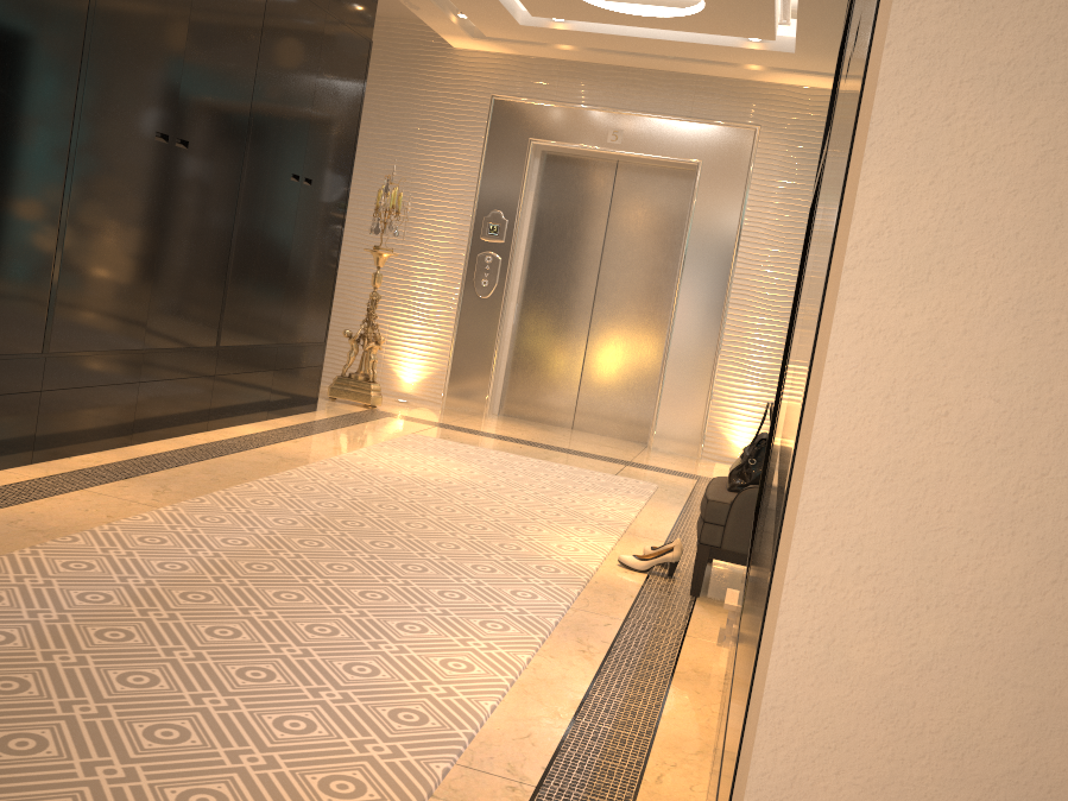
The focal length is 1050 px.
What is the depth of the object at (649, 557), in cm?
403.8
